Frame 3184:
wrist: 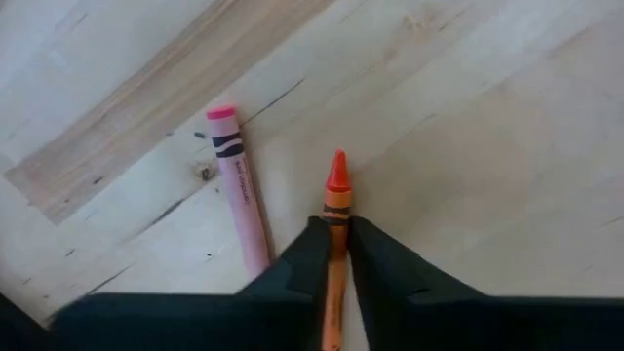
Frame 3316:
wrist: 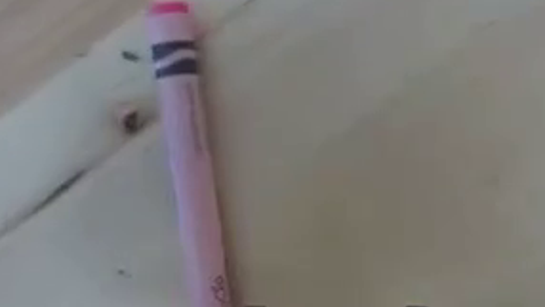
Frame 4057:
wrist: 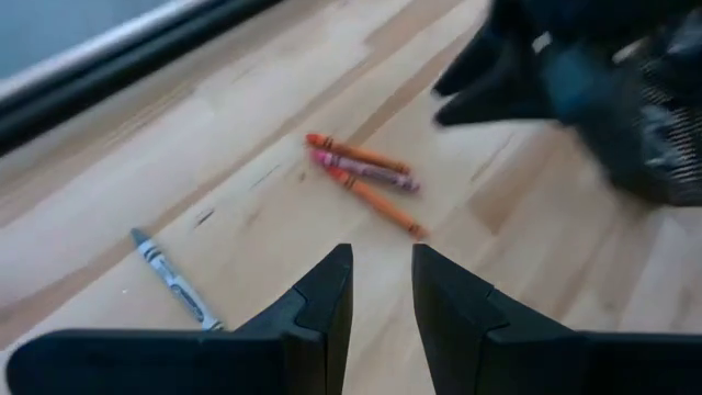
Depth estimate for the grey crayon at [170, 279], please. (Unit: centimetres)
The grey crayon at [170, 279] has a depth from the camera of 21.9cm.
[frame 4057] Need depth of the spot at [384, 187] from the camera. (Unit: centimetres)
The distance between the lens and the spot at [384, 187] is 28.3cm.
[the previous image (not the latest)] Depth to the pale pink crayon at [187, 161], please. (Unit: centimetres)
The range from the camera to the pale pink crayon at [187, 161] is 12.7cm.
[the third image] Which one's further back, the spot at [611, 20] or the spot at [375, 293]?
From the camera's viewpoint, the farther of the spot at [611, 20] and the spot at [375, 293] is the spot at [375, 293].
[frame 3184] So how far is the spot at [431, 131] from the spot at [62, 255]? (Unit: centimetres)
Straight-line distance, the spot at [431, 131] to the spot at [62, 255]: 13.2cm.
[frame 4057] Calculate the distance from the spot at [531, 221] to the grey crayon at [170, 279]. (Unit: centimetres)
distance from the spot at [531, 221] to the grey crayon at [170, 279] is roughly 28.9cm
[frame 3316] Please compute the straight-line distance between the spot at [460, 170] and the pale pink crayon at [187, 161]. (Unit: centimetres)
From the spot at [460, 170] to the pale pink crayon at [187, 161] it is 5.5cm.
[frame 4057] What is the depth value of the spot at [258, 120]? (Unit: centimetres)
Along the camera's viewing axis, the spot at [258, 120] is 27.0cm out.
